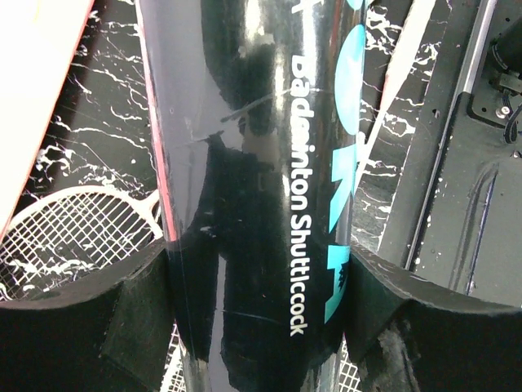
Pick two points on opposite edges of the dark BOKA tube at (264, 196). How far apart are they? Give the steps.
Actual span ≈ 6.0 cm
Opposite edges: (161, 196), (351, 196)
Apparent span = 351 - 161 = 190 px
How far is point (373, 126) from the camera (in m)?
0.371
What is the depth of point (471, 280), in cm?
34.2
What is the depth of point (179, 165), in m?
0.090
